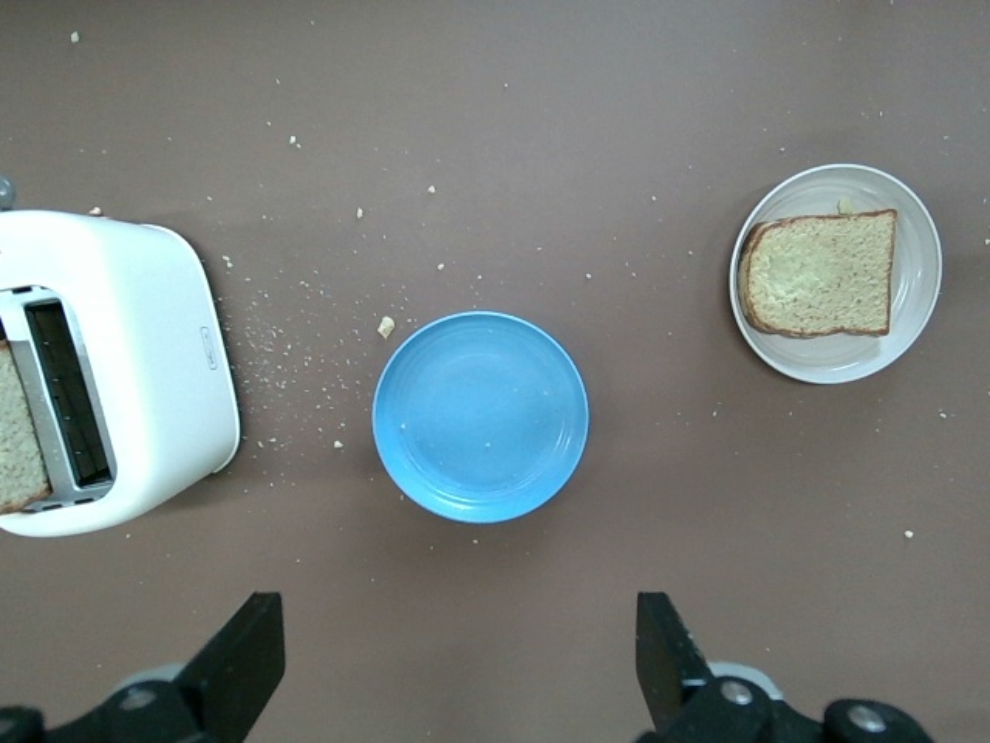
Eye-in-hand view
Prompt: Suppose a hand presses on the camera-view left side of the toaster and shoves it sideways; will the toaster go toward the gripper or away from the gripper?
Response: toward the gripper

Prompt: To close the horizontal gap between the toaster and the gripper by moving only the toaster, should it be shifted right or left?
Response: right

